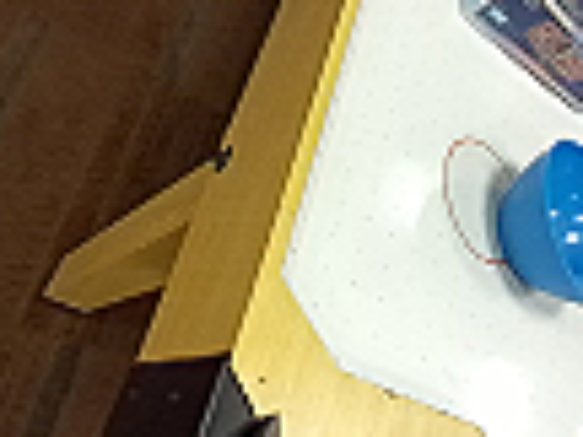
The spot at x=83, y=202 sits 1002mm from the camera.
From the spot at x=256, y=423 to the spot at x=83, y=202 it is 971mm.
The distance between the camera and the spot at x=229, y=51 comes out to 1275mm.
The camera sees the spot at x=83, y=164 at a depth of 1020mm.
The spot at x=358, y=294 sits 328mm from the camera.
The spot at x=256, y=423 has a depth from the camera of 116mm.
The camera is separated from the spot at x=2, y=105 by 973mm.
